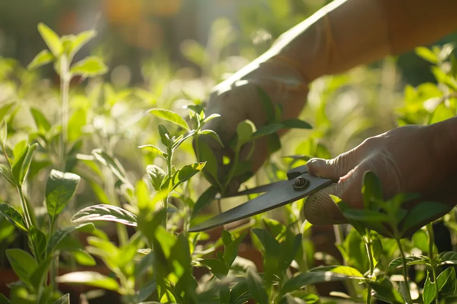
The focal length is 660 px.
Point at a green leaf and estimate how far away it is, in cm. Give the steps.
Location: (311, 280)
Endpoints: (283, 286), (349, 276)
Apparent size = sqrt((349 - 283)**2 + (286 - 276)**2) = 67 px
True size ~ 5.0 cm
Depth = focal length * true size / apparent size = 660 * 5.0 / 67 = 49.3 cm
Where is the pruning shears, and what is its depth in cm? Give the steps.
Location: (269, 198)
Endpoints: (189, 231), (329, 179)
Apparent size = sqrt((329 - 189)**2 + (231 - 179)**2) = 149 px
True size ~ 13.6 cm
Depth = focal length * true size / apparent size = 660 * 13.6 / 149 = 60.2 cm
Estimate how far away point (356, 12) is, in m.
0.799
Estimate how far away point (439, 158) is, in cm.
58.6
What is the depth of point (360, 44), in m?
0.836
